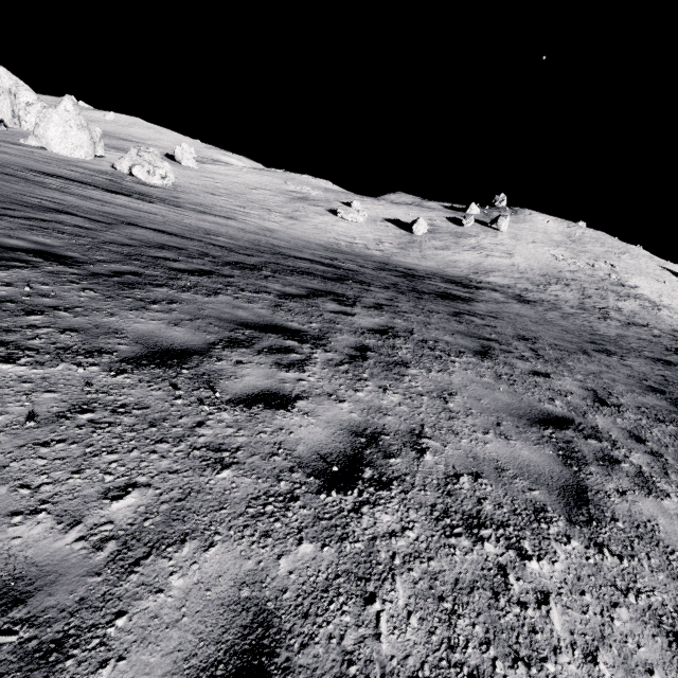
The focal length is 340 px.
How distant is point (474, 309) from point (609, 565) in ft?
38.3

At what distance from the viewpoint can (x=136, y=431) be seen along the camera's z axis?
240 centimetres

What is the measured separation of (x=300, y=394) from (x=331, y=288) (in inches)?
250

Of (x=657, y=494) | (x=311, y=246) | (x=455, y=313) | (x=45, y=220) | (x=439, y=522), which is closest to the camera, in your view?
(x=439, y=522)

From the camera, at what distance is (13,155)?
77.0ft

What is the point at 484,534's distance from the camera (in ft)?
7.86

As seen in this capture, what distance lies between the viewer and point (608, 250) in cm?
6141

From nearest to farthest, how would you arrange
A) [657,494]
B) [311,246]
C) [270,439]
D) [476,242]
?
[270,439] → [657,494] → [311,246] → [476,242]

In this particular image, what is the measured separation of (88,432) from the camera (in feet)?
7.46

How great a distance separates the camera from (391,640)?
5.32ft

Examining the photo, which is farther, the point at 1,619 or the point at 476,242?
the point at 476,242

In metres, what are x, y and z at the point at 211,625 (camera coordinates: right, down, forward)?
(-0.56, 1.25, 1.48)

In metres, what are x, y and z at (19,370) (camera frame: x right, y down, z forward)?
(-2.49, 0.24, 2.64)

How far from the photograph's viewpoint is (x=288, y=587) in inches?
67.6

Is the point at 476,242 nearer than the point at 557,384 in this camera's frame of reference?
No

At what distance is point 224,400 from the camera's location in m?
3.03

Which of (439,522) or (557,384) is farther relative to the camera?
(557,384)

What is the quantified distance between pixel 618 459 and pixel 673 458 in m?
1.23

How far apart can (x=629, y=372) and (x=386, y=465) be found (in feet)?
33.1

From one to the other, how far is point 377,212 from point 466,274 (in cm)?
2271

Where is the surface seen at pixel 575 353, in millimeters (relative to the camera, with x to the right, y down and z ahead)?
(6973, 421, 9984)

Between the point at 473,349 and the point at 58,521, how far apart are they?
6936 millimetres

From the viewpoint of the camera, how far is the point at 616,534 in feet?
9.11
